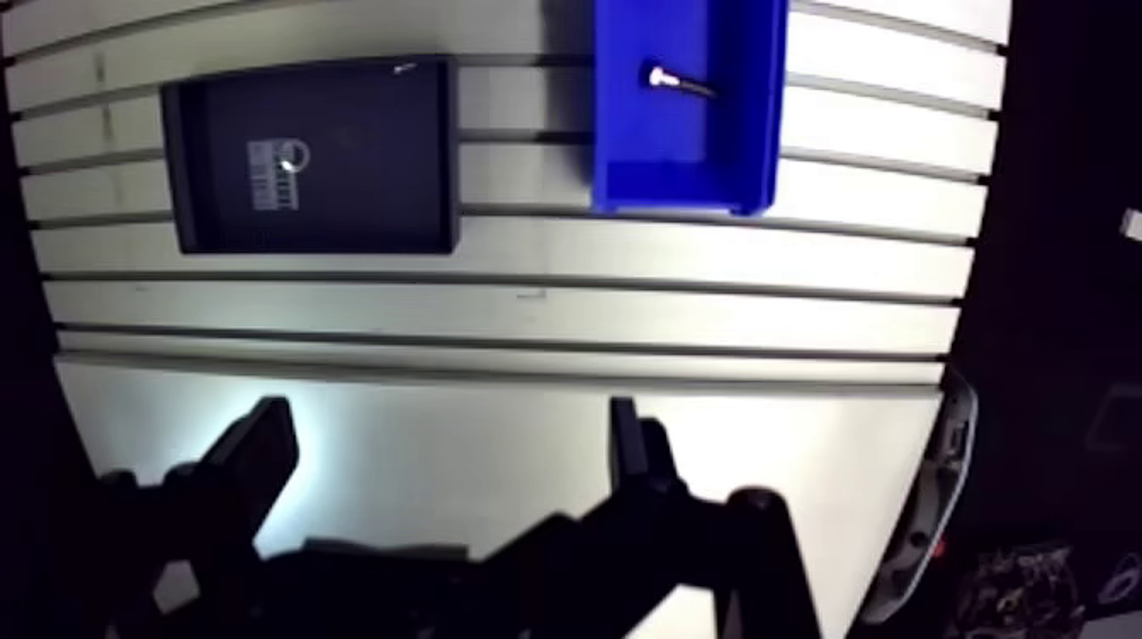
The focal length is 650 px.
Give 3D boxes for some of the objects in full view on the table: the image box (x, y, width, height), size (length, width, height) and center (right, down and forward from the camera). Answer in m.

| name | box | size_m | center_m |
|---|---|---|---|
| black plastic tray | [161, 56, 298, 197] | [0.205, 0.131, 0.030] | [-0.176, -0.105, 0.400] |

